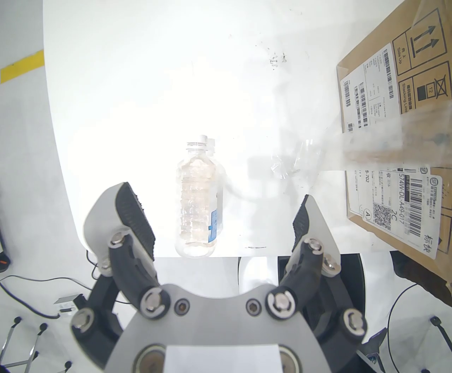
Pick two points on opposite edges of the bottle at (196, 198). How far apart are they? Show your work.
Actual size: about 17.3 cm
Edges: (196, 257), (197, 136)
Size in pixels = sqrt((197 - 196)^2 + (257 - 136)^2) = 121 px
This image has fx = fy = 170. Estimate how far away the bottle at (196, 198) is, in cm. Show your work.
Depth = focal length * actual size / size in pixels = 170 * 17.3 / 121 = 24.3 cm
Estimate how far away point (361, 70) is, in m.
0.188
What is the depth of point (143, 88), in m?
0.271
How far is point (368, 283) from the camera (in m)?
0.567
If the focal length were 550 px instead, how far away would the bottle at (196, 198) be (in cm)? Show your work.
Depth = focal length * actual size / size in pixels = 550 * 17.3 / 121 = 78.6 cm
